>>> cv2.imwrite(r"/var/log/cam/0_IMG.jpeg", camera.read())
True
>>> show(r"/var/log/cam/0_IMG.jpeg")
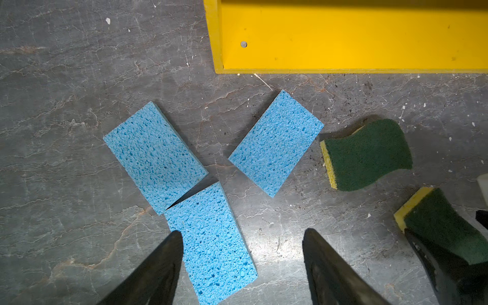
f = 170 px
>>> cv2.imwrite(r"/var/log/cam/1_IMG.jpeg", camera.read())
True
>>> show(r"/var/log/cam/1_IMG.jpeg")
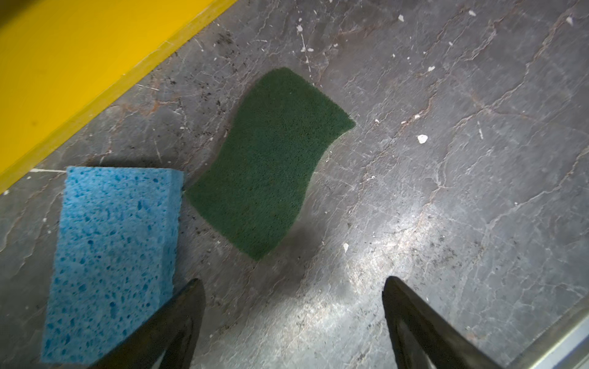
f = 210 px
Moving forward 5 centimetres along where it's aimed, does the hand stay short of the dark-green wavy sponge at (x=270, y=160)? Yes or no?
Yes.
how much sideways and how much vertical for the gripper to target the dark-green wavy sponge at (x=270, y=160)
1.5 centimetres left / 3.6 centimetres up.
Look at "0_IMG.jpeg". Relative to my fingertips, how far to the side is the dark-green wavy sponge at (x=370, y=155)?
17.0 centimetres right.
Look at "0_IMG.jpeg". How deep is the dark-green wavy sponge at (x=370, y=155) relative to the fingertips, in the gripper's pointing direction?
13.6 centimetres.
